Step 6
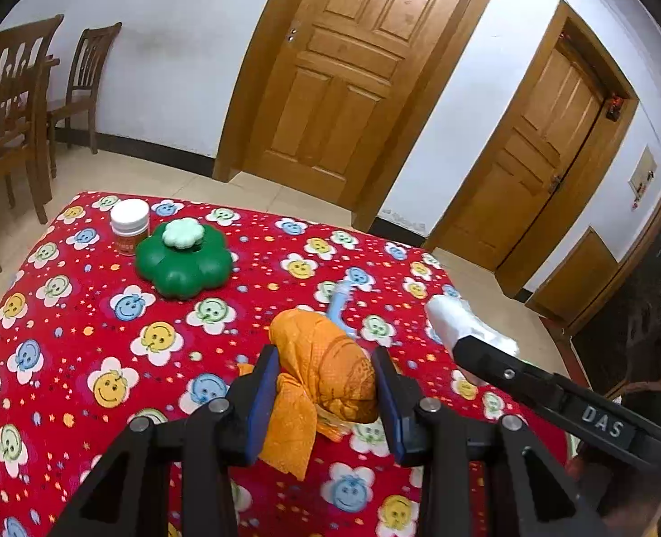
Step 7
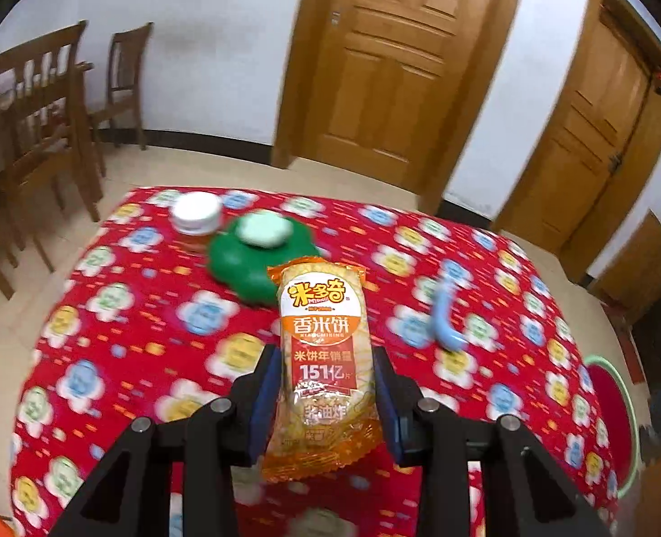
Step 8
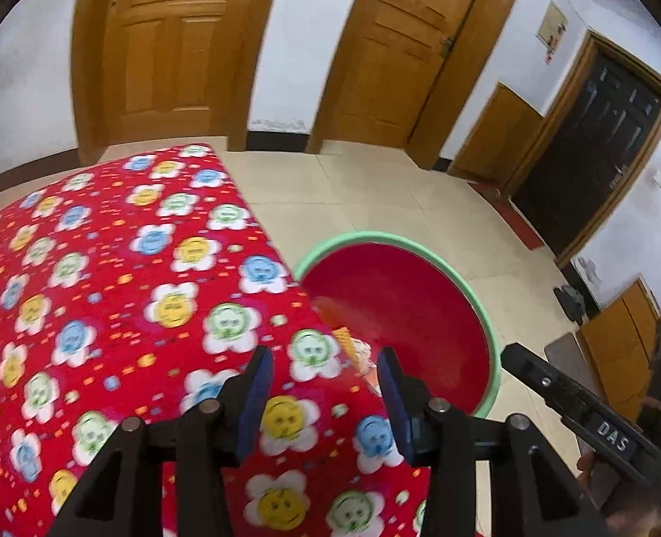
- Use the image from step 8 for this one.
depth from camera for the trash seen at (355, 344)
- 458 millimetres.
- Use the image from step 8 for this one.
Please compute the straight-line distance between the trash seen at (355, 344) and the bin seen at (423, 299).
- 151 millimetres.
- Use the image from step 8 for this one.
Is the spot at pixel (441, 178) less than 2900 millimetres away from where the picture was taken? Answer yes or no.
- Yes.
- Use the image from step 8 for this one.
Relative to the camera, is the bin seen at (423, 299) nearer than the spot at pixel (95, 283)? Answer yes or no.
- No.
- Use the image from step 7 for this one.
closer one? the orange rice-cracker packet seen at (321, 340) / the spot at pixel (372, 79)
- The orange rice-cracker packet seen at (321, 340).
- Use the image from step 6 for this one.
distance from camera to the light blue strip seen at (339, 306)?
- 253 millimetres.
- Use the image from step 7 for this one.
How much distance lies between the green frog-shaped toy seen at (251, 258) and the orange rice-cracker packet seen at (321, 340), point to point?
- 113 millimetres.
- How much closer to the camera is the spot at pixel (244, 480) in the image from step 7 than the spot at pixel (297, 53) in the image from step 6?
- 1090 millimetres.
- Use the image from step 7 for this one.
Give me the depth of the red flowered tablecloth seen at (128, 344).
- 151 millimetres.
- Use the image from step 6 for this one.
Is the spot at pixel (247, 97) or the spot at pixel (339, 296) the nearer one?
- The spot at pixel (339, 296).
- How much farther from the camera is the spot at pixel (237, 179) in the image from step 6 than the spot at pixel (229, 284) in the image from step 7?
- 1380 millimetres.
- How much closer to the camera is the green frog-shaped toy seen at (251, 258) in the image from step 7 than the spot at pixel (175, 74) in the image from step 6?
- 883 millimetres.
